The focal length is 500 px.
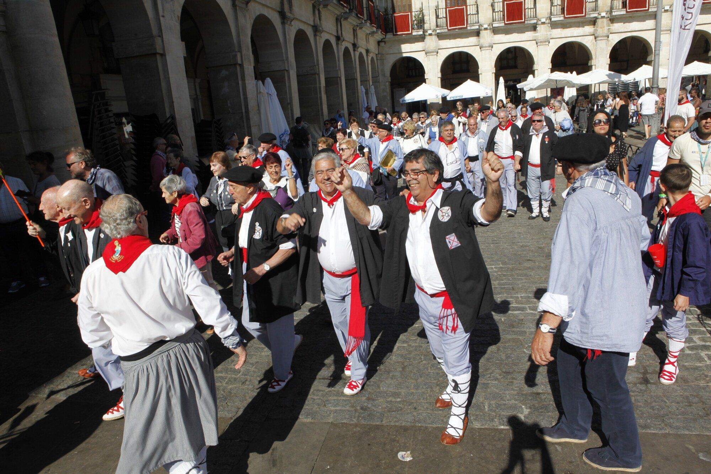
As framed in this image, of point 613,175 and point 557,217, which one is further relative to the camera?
point 557,217

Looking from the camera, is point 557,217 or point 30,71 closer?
point 30,71

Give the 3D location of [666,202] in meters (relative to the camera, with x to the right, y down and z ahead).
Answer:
(2.41, -0.27, 3.91)

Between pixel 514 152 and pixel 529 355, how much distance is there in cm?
555

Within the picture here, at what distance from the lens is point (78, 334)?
554 cm

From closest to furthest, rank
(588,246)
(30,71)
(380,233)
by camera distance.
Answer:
1. (588,246)
2. (380,233)
3. (30,71)

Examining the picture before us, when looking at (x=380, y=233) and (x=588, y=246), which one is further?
(x=380, y=233)

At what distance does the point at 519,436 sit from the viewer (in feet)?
11.0

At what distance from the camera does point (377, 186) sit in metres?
8.67

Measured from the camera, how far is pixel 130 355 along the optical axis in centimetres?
270

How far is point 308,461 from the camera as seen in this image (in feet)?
10.8

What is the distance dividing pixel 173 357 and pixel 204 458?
0.67 metres

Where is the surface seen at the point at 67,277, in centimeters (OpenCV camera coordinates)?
(-266, 38, 464)

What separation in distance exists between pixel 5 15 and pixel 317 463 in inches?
285

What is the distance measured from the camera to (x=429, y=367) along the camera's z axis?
4.33 m

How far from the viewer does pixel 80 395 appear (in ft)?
14.4

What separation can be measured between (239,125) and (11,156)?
6.20 meters

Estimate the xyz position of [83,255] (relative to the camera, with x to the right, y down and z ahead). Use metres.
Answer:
(-2.23, 0.15, 4.13)

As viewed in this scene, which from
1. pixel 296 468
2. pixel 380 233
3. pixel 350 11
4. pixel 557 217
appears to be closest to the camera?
pixel 296 468

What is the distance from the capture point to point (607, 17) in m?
29.3

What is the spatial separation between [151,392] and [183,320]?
0.40 m

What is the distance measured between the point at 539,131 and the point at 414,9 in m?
26.9

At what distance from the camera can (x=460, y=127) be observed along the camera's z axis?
55.2 ft
